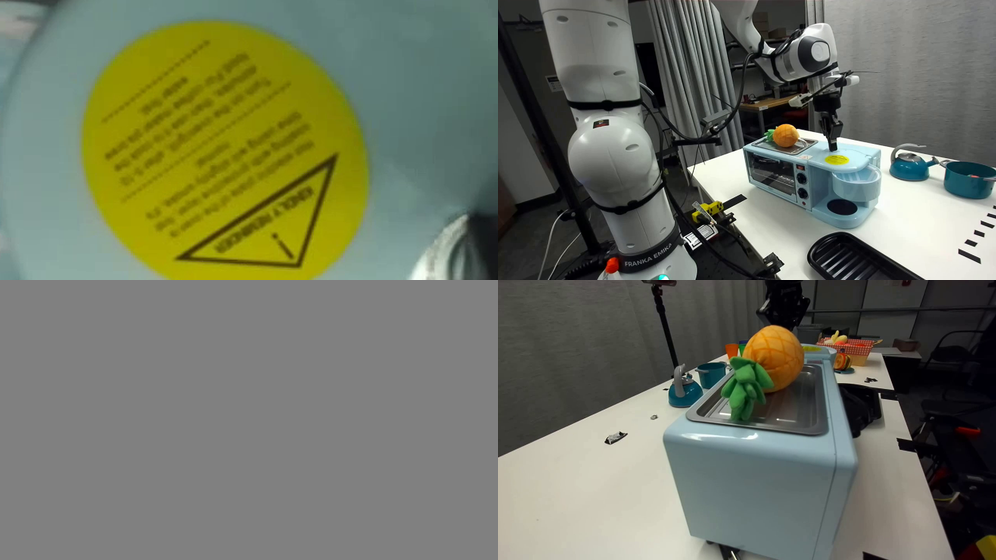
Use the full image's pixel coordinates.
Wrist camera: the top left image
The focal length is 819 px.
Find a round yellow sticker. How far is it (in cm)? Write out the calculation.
Position in the image: (229, 157)
Edge pixels: (83, 159), (366, 159)
Apparent size = 366 − 83 = 283 px
True size ≈ 6.4 cm
Depth = focal length × true size ÷ apparent size = 819 × 6.4 ÷ 283 = 18.5 cm
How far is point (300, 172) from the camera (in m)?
0.176
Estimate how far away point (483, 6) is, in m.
0.158
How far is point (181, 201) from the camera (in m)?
0.184
